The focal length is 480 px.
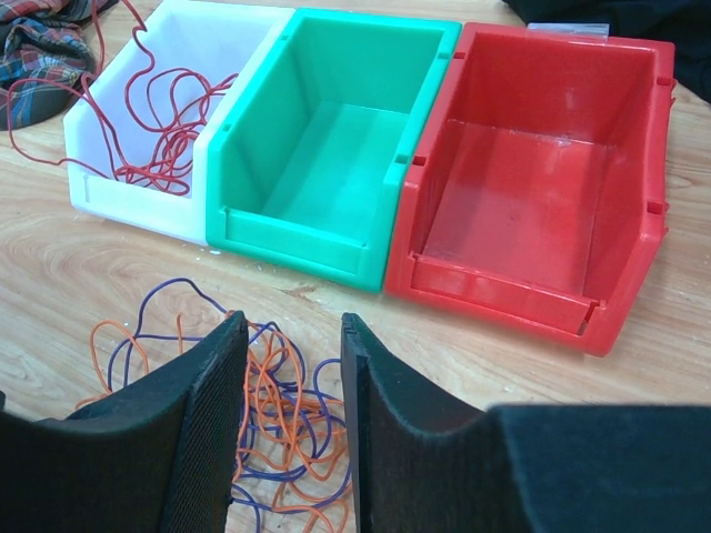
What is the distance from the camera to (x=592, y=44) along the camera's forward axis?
11.56 inches

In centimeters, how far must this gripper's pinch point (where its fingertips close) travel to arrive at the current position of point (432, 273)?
13.4

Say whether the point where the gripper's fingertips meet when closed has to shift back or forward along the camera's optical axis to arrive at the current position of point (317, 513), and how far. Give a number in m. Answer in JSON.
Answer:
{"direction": "forward", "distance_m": 0.102}

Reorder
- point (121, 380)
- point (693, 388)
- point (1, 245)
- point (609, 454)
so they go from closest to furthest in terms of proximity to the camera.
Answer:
point (609, 454), point (693, 388), point (121, 380), point (1, 245)

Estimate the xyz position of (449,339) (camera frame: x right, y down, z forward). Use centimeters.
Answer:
(5.5, 4.4, 29.2)

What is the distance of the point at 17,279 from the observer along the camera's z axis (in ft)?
1.135

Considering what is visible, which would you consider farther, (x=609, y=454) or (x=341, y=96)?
(x=341, y=96)

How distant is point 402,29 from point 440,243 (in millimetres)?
146

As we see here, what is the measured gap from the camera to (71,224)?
367 mm

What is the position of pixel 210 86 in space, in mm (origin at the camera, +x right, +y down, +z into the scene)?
(-116, -144, 370)

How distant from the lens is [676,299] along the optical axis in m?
0.292

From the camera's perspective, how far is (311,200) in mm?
351

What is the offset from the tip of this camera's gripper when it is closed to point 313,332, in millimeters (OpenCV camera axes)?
(-8, 23, 153)

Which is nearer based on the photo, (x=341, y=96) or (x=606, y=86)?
(x=606, y=86)

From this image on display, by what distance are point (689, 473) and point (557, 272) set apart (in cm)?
29.1

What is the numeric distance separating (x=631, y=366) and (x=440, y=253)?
0.123 m

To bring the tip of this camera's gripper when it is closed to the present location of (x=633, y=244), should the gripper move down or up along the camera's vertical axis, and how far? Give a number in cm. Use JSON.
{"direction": "up", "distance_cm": 2.9}

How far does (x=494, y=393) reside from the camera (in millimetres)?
274

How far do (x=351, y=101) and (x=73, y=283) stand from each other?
10.20 inches

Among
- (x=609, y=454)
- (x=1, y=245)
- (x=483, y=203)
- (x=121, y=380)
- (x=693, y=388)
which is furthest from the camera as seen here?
(x=1, y=245)

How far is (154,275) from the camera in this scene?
33.5 centimetres

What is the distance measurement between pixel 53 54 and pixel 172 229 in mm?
304

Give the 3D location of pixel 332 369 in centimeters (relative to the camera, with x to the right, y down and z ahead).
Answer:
(-1.4, 6.2, 28.9)

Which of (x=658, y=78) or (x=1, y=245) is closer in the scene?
(x=658, y=78)

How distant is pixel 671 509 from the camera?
0.103ft

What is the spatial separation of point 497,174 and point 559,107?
0.059m

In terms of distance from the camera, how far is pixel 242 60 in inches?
15.18
